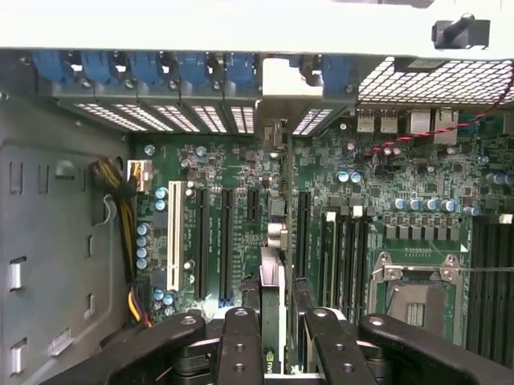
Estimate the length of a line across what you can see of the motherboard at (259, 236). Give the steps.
Real span ≈ 27.4 cm
Endpoints: (137, 239), (472, 231)
Apparent span = √((472 - 137)² + (239 - 231)²) = 335 px
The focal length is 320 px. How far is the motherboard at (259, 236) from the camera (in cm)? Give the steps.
Distance from the camera = focal length × real span / apparent span = 320 × 27.4 / 335 = 26.2 cm
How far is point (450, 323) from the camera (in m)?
0.259
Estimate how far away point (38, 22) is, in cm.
10.5
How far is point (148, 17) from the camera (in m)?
0.104
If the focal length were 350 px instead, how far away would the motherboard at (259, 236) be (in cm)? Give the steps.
Distance from the camera = focal length × real span / apparent span = 350 × 27.4 / 335 = 28.6 cm
